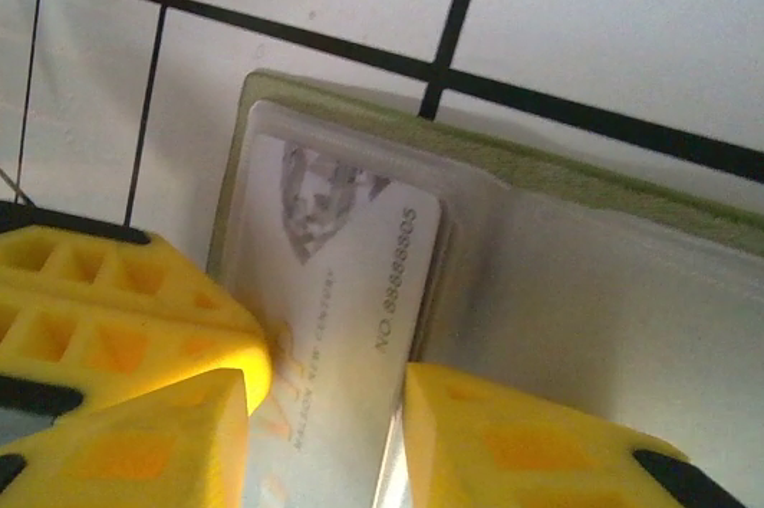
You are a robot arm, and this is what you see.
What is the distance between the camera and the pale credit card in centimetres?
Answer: About 10.7 centimetres.
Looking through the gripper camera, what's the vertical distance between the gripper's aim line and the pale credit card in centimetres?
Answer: Looks like 1.6 centimetres up.
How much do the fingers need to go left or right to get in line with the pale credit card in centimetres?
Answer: I'd say 0.2 centimetres to the right.
